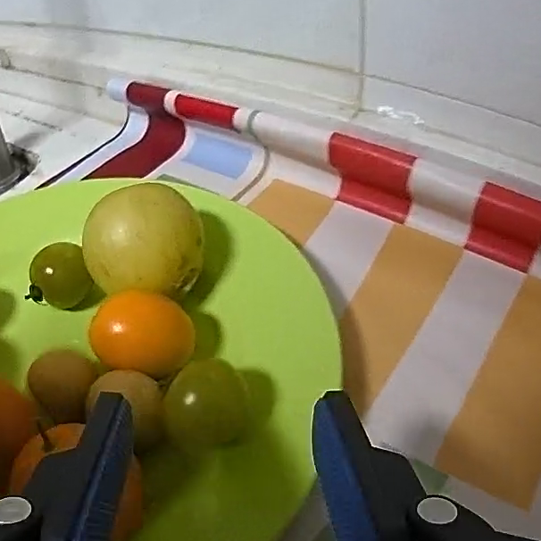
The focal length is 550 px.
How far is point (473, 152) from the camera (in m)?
0.23
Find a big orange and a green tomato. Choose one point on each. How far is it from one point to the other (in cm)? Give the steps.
Big orange: at (142, 330), depth ≈ 18.4 cm
Green tomato: at (58, 270), depth ≈ 22.0 cm
Difference in the image plane ≈ 4.5 cm
Depth difference = 22.0 - 18.4 = 3.6 cm
Straight-line distance = √(difference in the image plane² + depth difference²) = √(4.5² + 3.6²) = 5.8 cm
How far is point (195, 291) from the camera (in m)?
0.23
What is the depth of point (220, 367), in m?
0.17
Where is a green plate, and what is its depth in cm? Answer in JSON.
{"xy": [216, 511], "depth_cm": 15.1}
